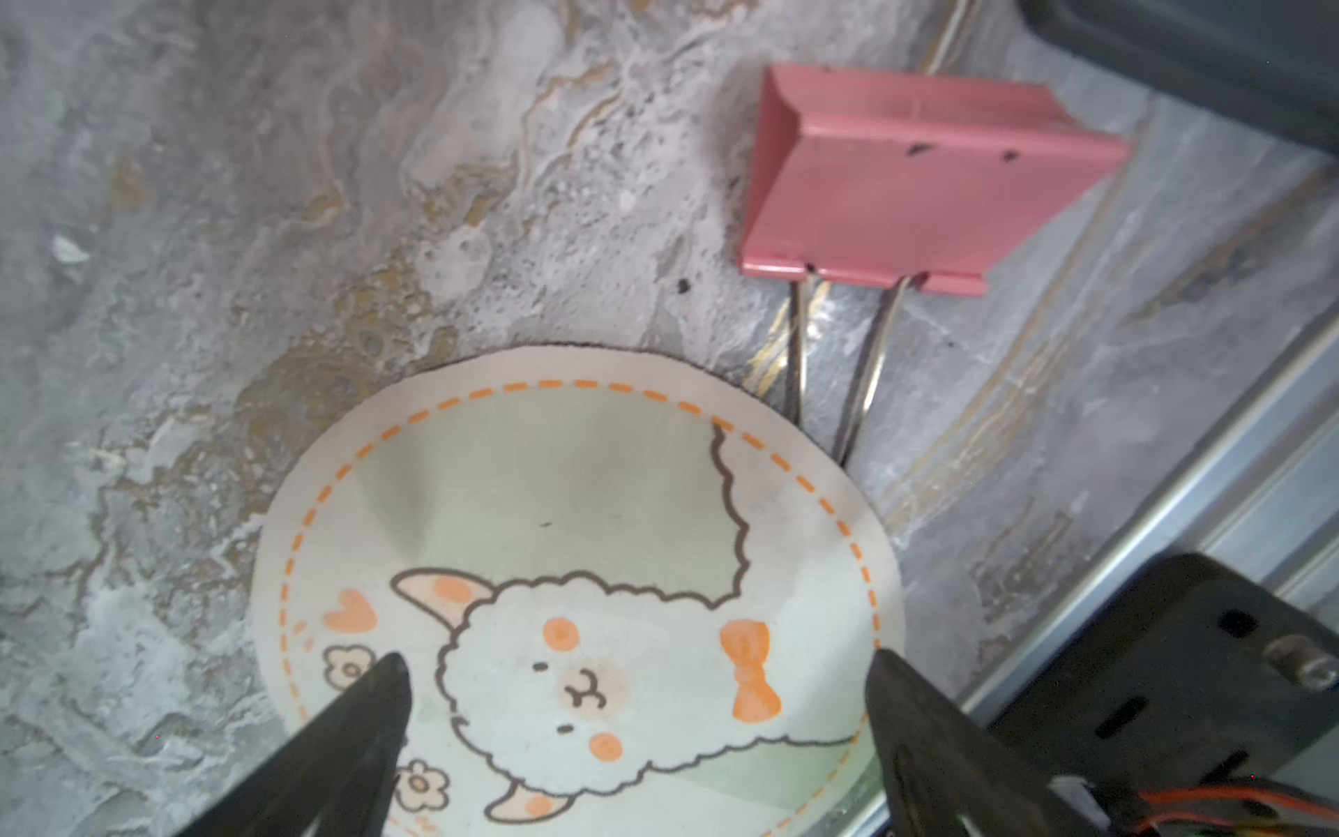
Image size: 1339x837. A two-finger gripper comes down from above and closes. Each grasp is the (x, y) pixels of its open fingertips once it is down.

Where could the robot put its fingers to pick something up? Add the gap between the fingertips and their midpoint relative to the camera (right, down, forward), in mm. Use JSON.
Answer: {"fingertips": [[683, 181], [1087, 211]], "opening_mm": 79, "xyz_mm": [46, -39, 90]}

